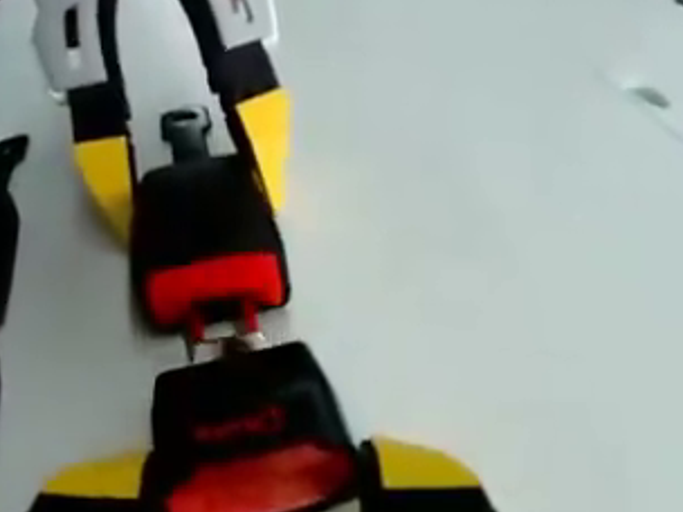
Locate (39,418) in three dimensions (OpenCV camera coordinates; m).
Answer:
(-0.100, 0.057, 0.131)

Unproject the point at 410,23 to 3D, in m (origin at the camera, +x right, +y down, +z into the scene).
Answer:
(0.070, -0.207, 0.393)

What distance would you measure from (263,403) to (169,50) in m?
0.331

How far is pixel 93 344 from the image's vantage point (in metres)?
0.154

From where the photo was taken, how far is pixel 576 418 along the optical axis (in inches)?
5.71

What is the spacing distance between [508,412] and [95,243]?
18.0 cm

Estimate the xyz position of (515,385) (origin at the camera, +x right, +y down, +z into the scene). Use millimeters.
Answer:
(62, 44, 154)

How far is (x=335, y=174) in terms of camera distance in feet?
0.753

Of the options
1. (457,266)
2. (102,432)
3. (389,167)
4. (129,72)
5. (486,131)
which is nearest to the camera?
(102,432)

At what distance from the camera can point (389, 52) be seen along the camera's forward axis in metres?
0.340

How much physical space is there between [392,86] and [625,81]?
0.229 meters

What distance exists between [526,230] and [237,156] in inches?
5.26

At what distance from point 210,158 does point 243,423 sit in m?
0.121

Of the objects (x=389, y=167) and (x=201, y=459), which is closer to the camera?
(x=201, y=459)

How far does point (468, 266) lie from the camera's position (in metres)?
0.192

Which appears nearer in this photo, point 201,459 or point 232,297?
point 201,459

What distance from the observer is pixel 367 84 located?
0.986ft

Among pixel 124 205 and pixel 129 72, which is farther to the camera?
pixel 129 72

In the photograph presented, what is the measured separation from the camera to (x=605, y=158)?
257 millimetres

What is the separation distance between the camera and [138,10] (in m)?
0.439

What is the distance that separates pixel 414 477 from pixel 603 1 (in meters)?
0.731

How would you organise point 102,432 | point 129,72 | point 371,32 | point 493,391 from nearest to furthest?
point 102,432 < point 493,391 < point 129,72 < point 371,32

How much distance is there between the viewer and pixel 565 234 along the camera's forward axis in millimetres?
208
